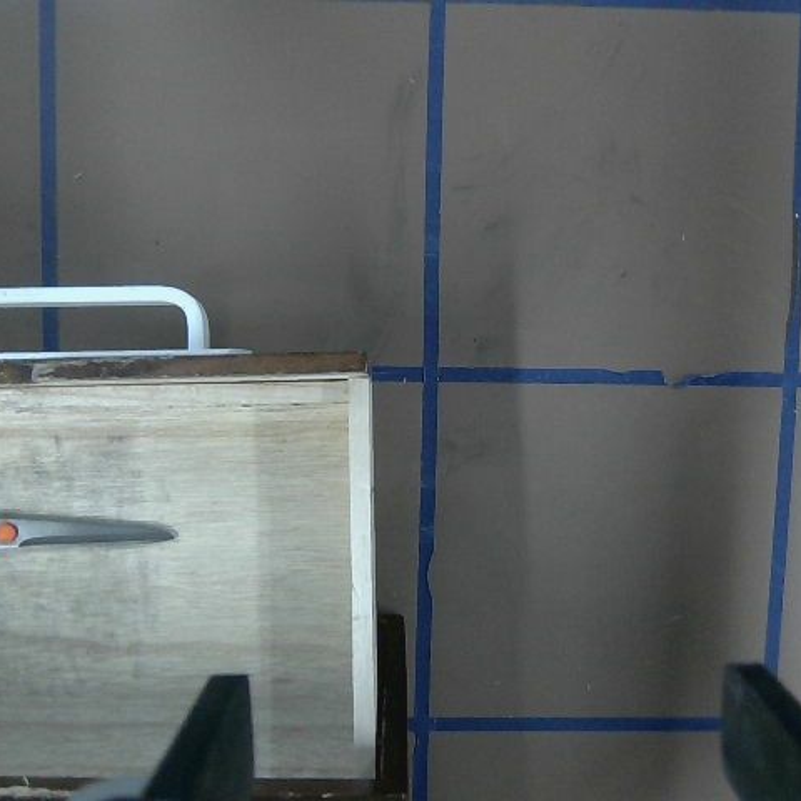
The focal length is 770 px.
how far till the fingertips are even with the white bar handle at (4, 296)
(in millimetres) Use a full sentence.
To be level with the white bar handle at (4, 296), the gripper must still advance 236 mm.

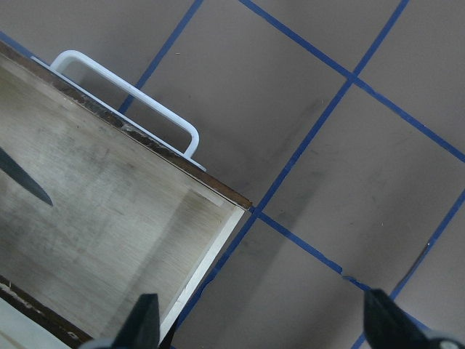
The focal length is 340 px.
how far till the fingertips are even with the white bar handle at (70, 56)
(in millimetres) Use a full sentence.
To be level with the white bar handle at (70, 56), the gripper must still advance 196 mm.

